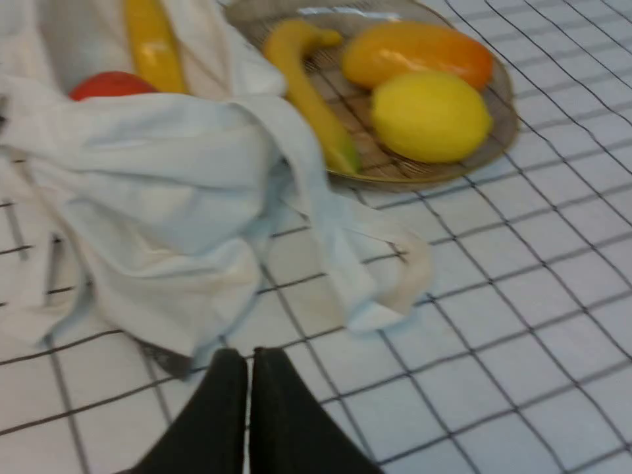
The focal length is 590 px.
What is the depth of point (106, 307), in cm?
33.0
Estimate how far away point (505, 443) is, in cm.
32.5
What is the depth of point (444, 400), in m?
0.337
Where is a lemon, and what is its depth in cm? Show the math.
Pixel: (434, 120)
Endpoints: (372, 117), (490, 117)
Apparent size = 490 - 372 = 118 px
Real size ~ 8.3 cm
Depth = focal length * real size / apparent size = 590 * 8.3 / 118 = 41.5 cm
